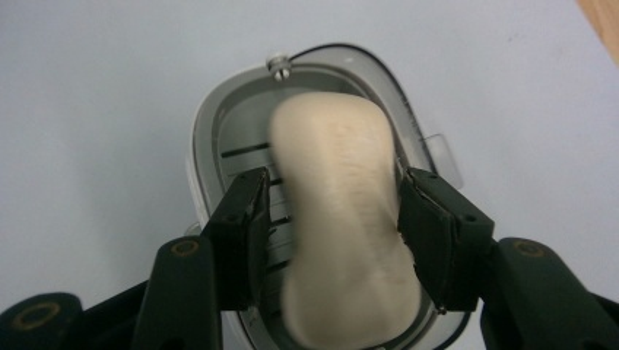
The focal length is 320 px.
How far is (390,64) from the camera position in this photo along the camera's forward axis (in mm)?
187

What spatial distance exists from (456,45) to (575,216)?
120 mm

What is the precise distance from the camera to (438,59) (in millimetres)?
190

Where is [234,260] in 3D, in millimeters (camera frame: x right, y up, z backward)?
(-17, -19, -71)

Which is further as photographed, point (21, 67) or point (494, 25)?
point (494, 25)

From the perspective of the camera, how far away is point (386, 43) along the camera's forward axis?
19.0 cm

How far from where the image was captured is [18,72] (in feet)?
0.56

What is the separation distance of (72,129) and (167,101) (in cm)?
5.1

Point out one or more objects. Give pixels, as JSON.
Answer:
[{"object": "cream soap bar", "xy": [343, 219]}, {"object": "soap dish", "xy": [212, 139]}]

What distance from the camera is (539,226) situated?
6.90 inches

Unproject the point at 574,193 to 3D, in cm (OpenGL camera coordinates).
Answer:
(15.2, -1.1, -18.0)

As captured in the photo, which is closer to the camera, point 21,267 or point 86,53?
point 21,267

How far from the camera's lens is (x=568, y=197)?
180 millimetres

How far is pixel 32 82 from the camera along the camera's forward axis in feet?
0.56

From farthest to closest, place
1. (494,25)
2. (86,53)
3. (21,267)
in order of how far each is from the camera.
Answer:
(494,25) > (86,53) > (21,267)

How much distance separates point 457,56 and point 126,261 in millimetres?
218

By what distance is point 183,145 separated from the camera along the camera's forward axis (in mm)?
171

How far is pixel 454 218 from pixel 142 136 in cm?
16.1
